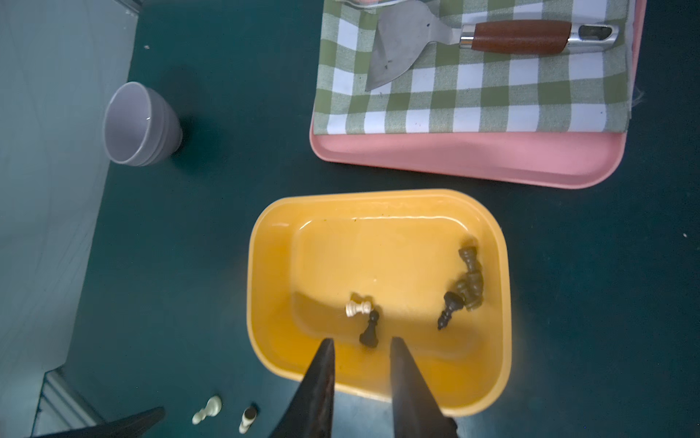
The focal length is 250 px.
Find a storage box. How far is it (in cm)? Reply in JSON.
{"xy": [261, 288], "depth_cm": 27.4}
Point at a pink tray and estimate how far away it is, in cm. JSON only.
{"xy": [466, 159], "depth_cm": 25.4}
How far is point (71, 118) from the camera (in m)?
0.455
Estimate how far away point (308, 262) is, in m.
0.314
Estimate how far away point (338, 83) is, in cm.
29.8
